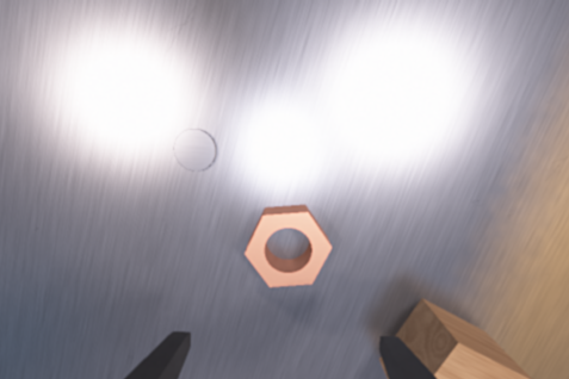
Give the straight-line distance between the block at (467, 364) and the tool tip. Use centimeters. A rough figure will do. Reply in plain English.
Answer: 8 centimeters in a straight line.
Is the fingertip distance to the coin at (195, 149) shorter than 7 centimeters?
Answer: no
Would the gripper still be short of the nut at (291, 267) after advancing 2 centimeters in the direction it points?
Answer: yes
What move in the plane at right angles to the fingers makes the tool tip face the nut at (291, 267) head-on, in centimeters? A rough figure will do. Reply in plain English.
Answer: Translate 0 centimeters to the right and 1 centimeter up.
